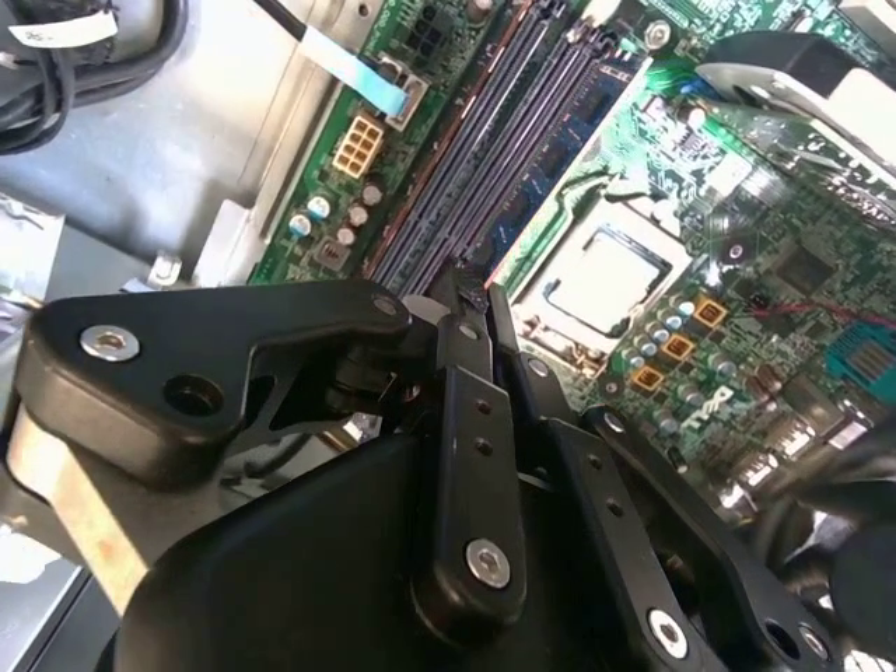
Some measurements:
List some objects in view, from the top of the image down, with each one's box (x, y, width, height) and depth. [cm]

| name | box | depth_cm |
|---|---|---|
| black cable bundle | [0, 0, 189, 155] | 18.2 |
| green motherboard | [251, 0, 645, 487] | 21.4 |

